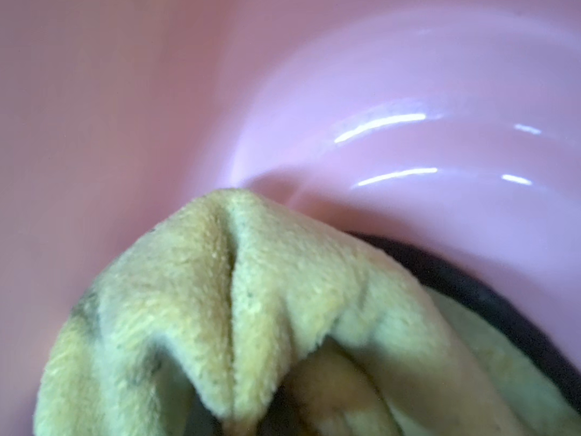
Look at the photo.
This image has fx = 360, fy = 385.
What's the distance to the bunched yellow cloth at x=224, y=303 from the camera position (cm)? 9.1cm
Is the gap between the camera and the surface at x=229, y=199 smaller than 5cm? no
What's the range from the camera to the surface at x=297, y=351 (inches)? 3.8in
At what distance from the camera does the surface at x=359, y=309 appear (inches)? 4.2in
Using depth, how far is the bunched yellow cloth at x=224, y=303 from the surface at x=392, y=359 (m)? 0.051m
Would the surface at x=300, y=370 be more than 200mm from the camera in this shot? no
